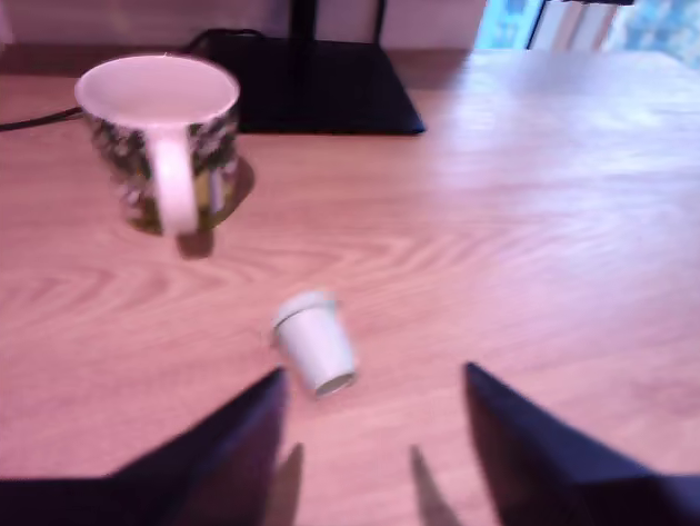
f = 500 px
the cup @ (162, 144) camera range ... 25.8 centimeters.
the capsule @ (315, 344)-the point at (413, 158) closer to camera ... The capsule @ (315, 344).
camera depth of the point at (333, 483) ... 21.7 centimeters.
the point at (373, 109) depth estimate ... 45.1 centimeters.
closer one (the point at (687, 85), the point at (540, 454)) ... The point at (540, 454).
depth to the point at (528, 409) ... 10.2 centimeters.
